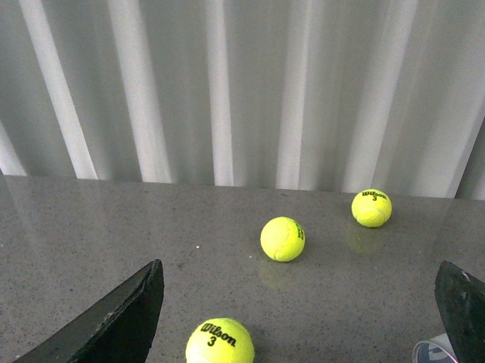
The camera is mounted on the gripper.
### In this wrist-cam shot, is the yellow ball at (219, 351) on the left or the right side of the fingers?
Left.

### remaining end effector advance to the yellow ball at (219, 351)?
12.4 centimeters.

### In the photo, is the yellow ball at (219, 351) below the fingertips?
Yes.

